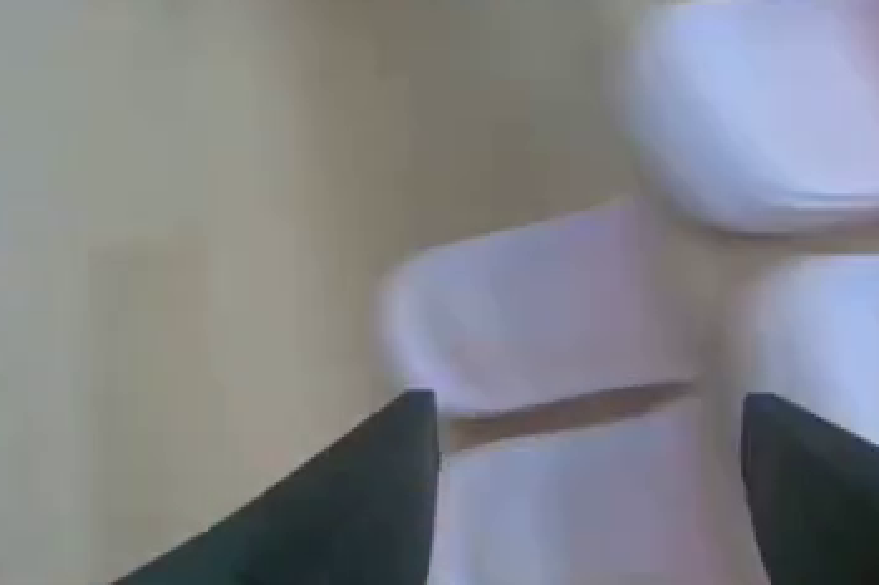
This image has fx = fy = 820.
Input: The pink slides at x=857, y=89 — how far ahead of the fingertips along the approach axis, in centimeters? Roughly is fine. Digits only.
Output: 20
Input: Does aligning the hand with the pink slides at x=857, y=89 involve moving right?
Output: Yes
